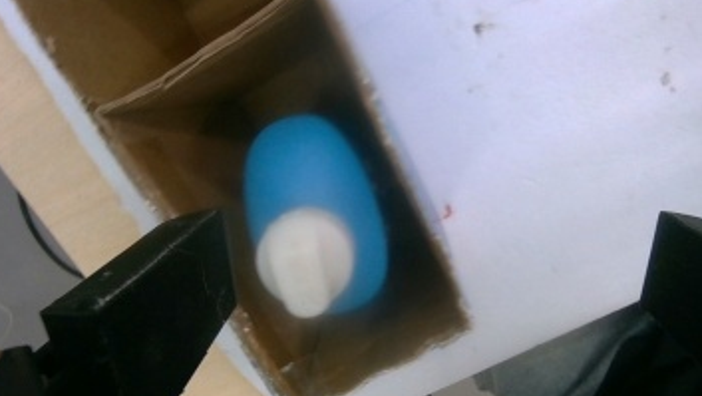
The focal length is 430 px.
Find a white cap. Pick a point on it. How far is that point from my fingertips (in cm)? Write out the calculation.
Where the fingertips would meet: at (430, 240), depth: about 11.4 cm
White cap: at (303, 261), depth: about 13.8 cm
Forward = object depth - fingertip depth = 13.8 - 11.4 = 2.4 cm
Right of the fingertips: about -3.9 cm
Down from the fingertips: about 0.9 cm
Straight-line distance = sqrt(forward^2 + right^2 + down^2) = sqrt(2.4^2 + (-3.9)^2 + 0.9^2) = 4.7 cm
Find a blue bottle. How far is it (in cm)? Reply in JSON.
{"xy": [315, 215], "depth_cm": 14.9}
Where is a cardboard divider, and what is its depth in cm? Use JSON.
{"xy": [205, 56], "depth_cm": 15.8}
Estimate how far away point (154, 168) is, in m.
0.18
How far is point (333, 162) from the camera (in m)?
0.17
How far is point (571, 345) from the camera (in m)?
0.48
